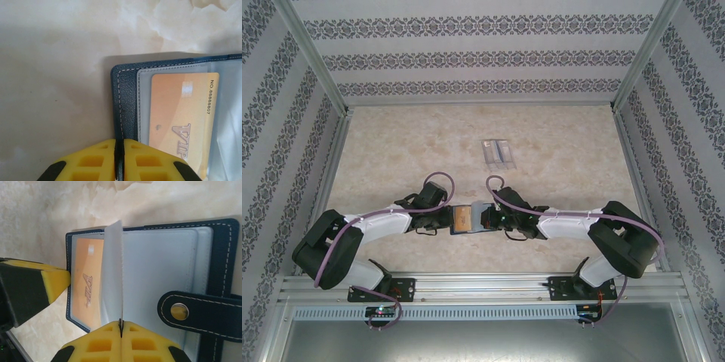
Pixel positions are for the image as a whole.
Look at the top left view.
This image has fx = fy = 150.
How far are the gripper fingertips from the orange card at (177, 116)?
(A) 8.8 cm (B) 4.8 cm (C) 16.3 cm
(B) 4.8 cm

